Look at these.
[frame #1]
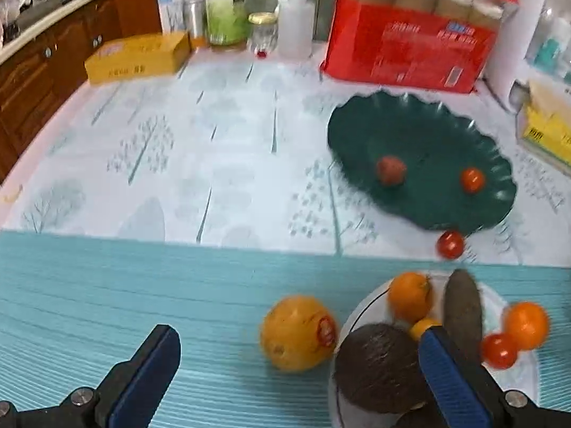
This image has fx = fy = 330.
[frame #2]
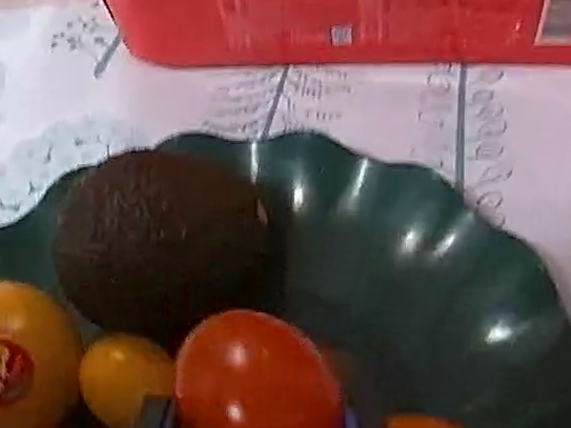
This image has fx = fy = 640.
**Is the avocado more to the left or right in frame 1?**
right

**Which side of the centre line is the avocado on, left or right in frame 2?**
left

